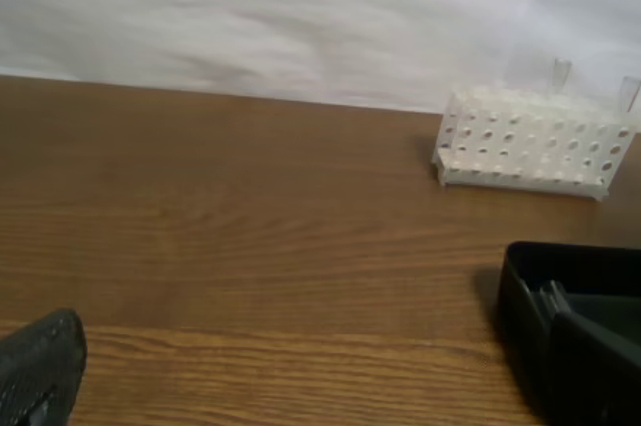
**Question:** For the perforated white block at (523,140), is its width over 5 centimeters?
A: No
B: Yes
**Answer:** B

